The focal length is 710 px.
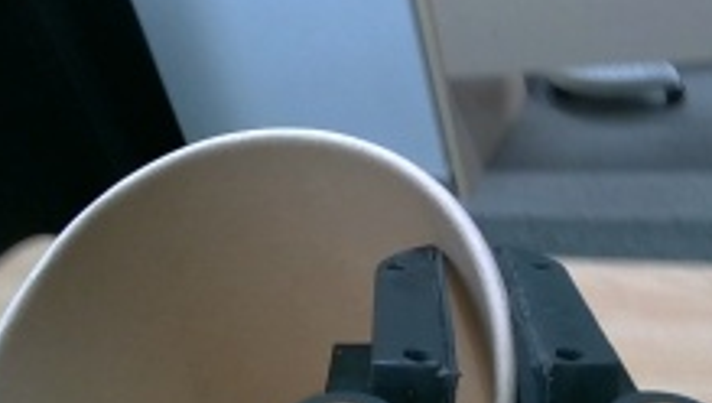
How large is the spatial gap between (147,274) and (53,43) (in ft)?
5.20

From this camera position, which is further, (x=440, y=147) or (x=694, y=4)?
(x=440, y=147)

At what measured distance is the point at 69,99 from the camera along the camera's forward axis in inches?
65.16

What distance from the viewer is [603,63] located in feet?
4.74

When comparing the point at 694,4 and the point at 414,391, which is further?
the point at 694,4

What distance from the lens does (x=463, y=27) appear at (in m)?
1.54

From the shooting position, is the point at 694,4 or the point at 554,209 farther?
the point at 554,209

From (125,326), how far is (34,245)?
669 mm

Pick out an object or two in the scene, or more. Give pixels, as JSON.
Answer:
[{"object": "paper cup", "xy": [206, 359]}]

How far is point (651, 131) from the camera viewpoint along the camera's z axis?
5.994 feet

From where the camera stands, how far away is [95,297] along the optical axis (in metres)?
0.14

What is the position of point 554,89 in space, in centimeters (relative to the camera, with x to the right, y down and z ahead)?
(61.6, -34.5, 218.1)

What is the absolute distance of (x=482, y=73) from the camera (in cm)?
158.2

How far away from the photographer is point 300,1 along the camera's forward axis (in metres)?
1.67

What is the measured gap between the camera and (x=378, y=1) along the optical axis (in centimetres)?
158.5

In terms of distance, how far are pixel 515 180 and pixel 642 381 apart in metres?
1.45

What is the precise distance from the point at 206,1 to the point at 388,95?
502 mm

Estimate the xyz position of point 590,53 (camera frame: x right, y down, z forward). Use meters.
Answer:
(0.481, -0.302, 1.444)
